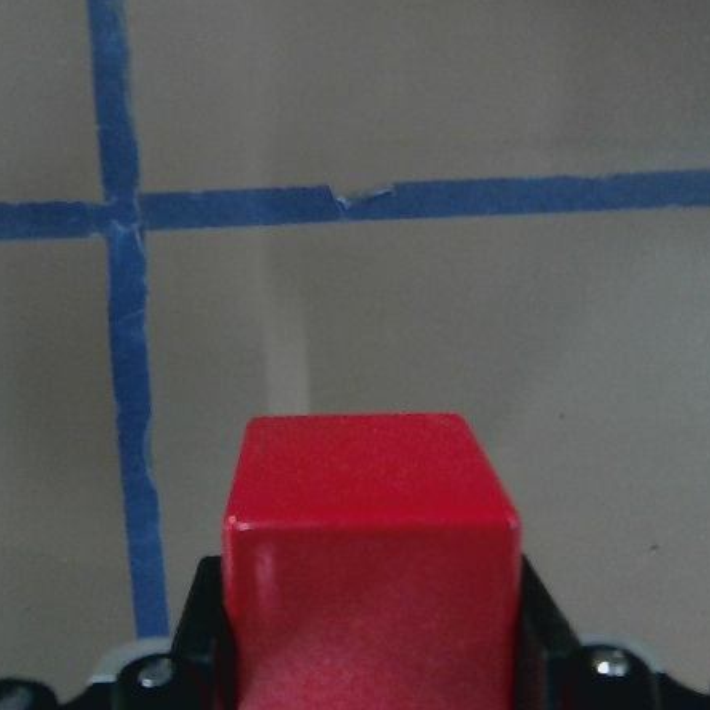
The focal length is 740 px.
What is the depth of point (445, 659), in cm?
12.4
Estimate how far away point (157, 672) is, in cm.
10.9
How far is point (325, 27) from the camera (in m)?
0.169
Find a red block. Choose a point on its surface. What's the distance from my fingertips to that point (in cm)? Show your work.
Where the fingertips would meet: at (359, 595), depth ≈ 16.0 cm
Red block: at (373, 534), depth ≈ 12.5 cm
Ahead = object depth - fingertip depth = 12.5 - 16.0 = -3.5 cm
Right of the fingertips ≈ 0.0 cm
Down from the fingertips ≈ -2.3 cm
Straight-line distance = sqrt(ahead^2 + right^2 + down^2) = sqrt((-3.5)^2 + 0.0^2 + (-2.3)^2) = 4.2 cm
